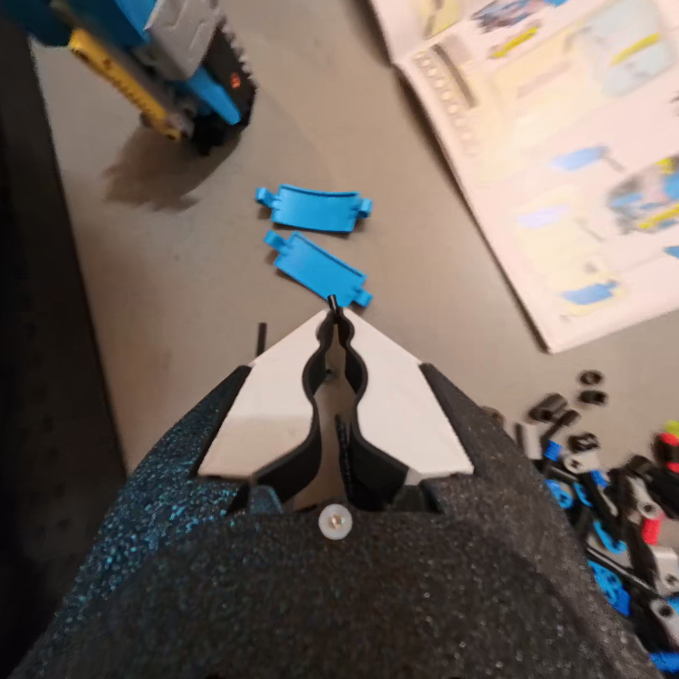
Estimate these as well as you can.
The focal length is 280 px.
(1) How far into the scene is the point at (431, 155), counting from the camera, in cm? Roughly is fine.
Solution: About 16 centimeters.
(2) Depth estimate for the point at (523, 417), please. Use cm. Roughly is fine.
Solution: About 14 centimeters.
(3) Distance of the point at (35, 594) relative to the point at (108, 3), in cm? Roughly is fine.
Solution: About 31 centimeters.
(4) Depth estimate for the point at (586, 296), please. Use cm. Roughly is fine.
Solution: About 14 centimeters.
(5) The point at (102, 459) vs the point at (108, 3): how much deeper into the scene is the first, in cm? Roughly is fine.
Solution: About 8 centimeters.
(6) What's the distance to the point at (35, 594) from the camera position, in cm? Roughly is fine.
Solution: About 18 centimeters.
